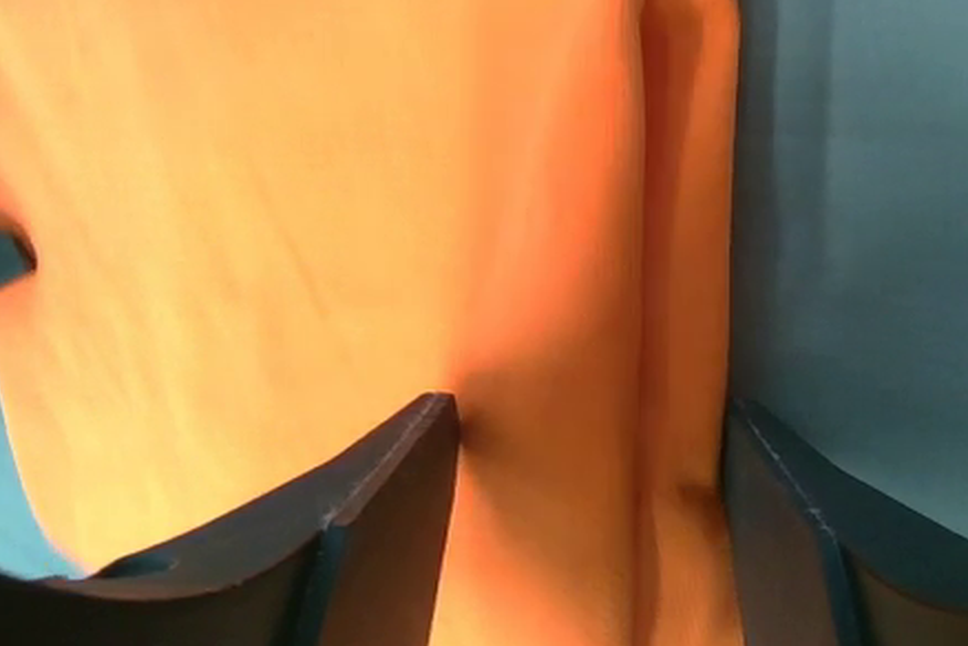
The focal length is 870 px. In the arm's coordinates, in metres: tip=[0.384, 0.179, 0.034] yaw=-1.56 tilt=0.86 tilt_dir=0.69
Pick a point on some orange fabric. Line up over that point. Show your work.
Orange fabric: at (339, 80)
Spot straight below the gripper: (583, 417)
Offset right in the image ≈ -0.061 m
Offset up in the image ≈ 0.056 m
Image right, in the arm's axes = (cos(yaw), sin(yaw)) = (cos(-1.56), sin(-1.56)) = (0.011, -1.000)
Image up, in the arm's axes = (-sin(yaw), cos(yaw)) = (1.000, 0.011)
Move = offset right × image right + offset up × image up = -0.061 × (0.011, -1.000) + 0.056 × (1.000, 0.011) = (0.055, 0.062) m
Goal = tip + move = (0.384, 0.179) + (0.055, 0.062) = (0.439, 0.241) m
Distance to move = √(0.055² + 0.062²) = 0.083 m
Lined up before moving (within 0.02 m)? 0.083 ≥ 0.02, so no
